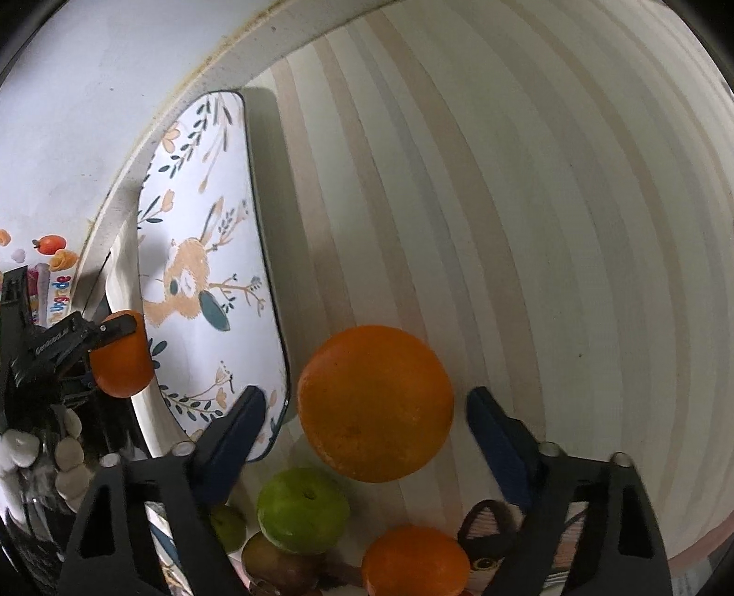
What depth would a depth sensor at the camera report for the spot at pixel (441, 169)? Somewhere near 125 mm.
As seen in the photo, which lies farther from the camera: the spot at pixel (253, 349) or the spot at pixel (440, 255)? The spot at pixel (253, 349) is the more distant one.
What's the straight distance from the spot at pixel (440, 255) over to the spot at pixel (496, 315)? approx 37 mm
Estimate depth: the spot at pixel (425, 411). 97 mm.
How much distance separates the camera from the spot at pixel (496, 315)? Estimated at 118 mm.
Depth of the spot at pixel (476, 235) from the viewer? Close to 121 mm.
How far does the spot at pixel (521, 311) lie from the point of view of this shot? 114 mm, roughly.
